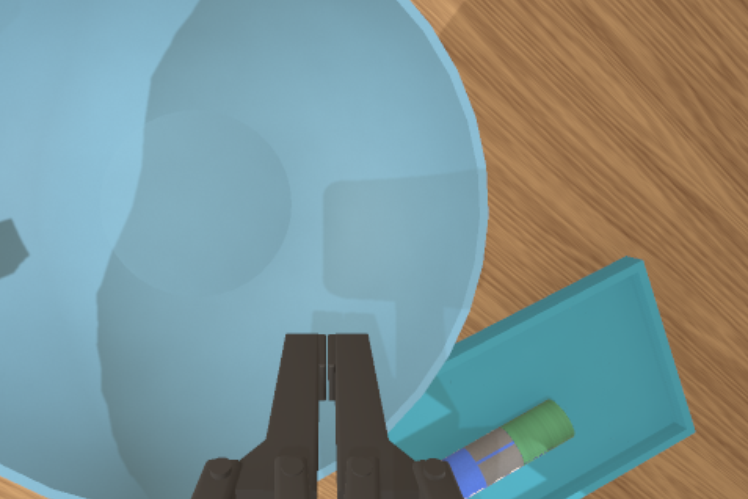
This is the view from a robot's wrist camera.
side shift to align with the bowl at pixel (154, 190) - 0.066 metres to the left
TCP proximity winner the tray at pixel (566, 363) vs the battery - the battery
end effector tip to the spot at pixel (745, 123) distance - 0.244 metres
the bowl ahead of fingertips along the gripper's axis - 0.064 metres
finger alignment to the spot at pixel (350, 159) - 0.009 metres to the right, 0.034 metres up
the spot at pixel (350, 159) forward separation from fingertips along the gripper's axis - 0.074 metres
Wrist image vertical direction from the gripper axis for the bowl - up
